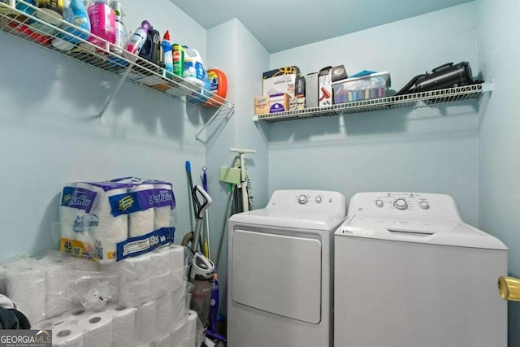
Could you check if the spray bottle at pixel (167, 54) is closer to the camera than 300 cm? yes
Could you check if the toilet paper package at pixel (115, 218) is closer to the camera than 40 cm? no
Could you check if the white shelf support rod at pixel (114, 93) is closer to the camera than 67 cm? no
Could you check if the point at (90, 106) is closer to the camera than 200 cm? yes
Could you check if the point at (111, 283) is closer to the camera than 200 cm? yes
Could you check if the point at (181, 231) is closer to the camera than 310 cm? yes
